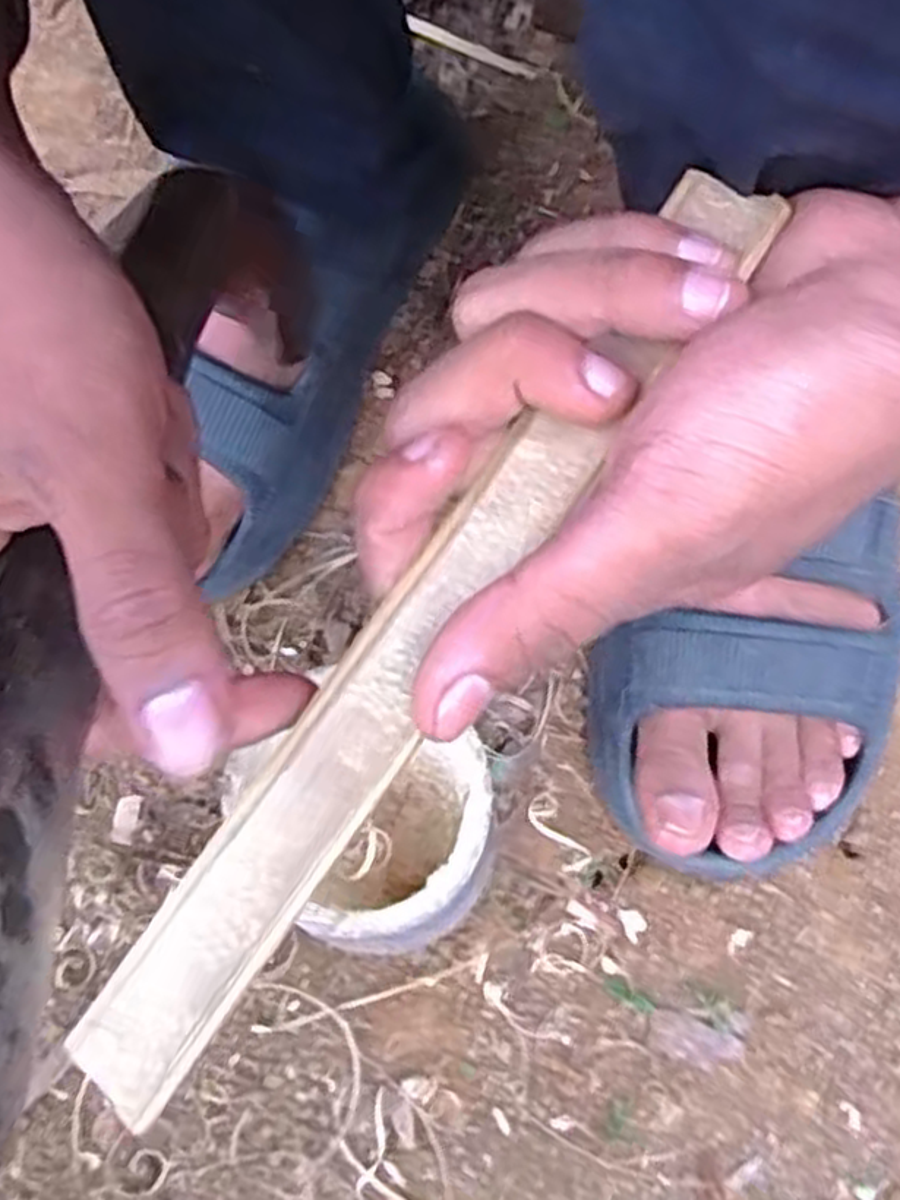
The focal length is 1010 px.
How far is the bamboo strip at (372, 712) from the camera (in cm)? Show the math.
Endpoints: (742, 196), (98, 1095)
Actual size ≈ 22.0 cm
Apparent size = √((742 - 98)² + (1095 - 196)²) = 1106 px
Distance = focal length · actual size / apparent size = 1010 · 22.0 / 1106 = 20.1 cm
